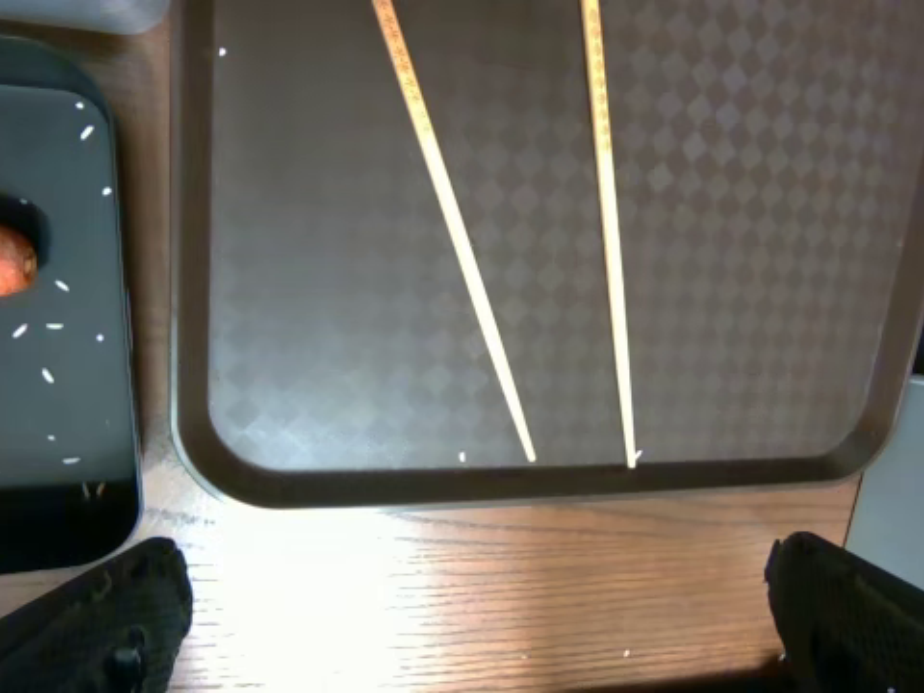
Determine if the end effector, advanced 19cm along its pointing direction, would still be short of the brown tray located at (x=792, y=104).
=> Yes.
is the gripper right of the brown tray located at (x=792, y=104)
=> No.
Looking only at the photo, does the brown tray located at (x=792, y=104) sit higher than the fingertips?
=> Yes.
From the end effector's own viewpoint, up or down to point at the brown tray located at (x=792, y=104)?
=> Up.
